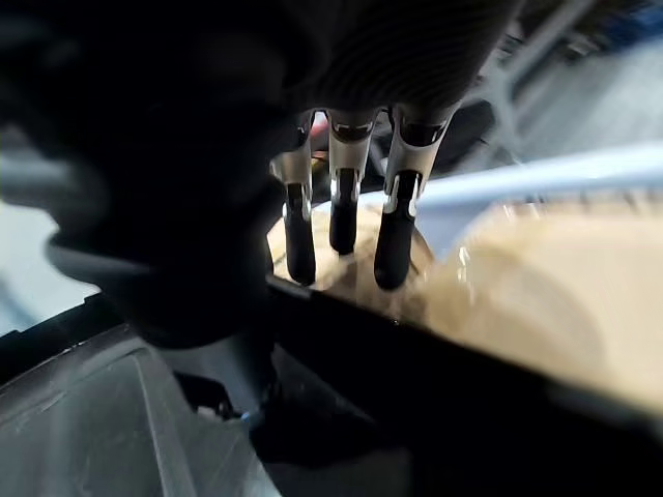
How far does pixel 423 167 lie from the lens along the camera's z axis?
10.1 cm

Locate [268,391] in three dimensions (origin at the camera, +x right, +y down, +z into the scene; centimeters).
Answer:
(-1.5, 3.9, 9.1)

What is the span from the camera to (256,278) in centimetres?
7.0

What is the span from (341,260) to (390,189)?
47 millimetres

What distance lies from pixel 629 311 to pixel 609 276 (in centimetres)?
1.1

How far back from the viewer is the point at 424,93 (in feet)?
0.20

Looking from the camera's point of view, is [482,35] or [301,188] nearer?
[482,35]

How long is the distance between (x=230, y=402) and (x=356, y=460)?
38 mm

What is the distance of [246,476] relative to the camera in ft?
0.38

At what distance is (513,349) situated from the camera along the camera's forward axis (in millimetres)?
91

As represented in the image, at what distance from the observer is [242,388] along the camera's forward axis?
8.6 cm

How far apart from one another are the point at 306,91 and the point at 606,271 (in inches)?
3.87

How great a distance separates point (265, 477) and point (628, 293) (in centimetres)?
11.7

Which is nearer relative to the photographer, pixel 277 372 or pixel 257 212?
pixel 257 212

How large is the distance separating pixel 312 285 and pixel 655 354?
0.11 m

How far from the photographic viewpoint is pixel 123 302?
0.206ft

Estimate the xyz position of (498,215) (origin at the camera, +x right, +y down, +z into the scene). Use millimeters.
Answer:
(71, -17, 125)

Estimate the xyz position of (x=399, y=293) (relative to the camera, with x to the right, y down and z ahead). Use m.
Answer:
(0.031, 0.014, 0.125)

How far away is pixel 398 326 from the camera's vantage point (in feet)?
0.30

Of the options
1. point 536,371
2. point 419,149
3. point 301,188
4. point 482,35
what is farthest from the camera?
point 301,188

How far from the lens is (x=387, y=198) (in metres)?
0.12

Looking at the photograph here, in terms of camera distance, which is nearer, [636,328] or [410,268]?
[636,328]

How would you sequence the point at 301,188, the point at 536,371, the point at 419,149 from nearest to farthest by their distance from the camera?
1. the point at 536,371
2. the point at 419,149
3. the point at 301,188
